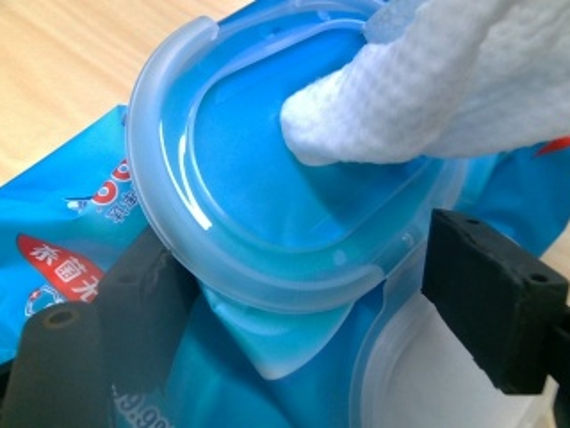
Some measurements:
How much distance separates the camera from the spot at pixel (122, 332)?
67 mm
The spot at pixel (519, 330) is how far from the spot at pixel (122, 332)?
69 mm
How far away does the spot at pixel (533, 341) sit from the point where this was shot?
67 mm
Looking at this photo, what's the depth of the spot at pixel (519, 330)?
66 mm
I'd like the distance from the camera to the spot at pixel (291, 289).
82 mm
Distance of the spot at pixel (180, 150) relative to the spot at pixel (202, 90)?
14 mm
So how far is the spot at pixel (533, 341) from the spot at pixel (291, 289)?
45 mm
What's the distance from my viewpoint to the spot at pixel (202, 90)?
82 mm
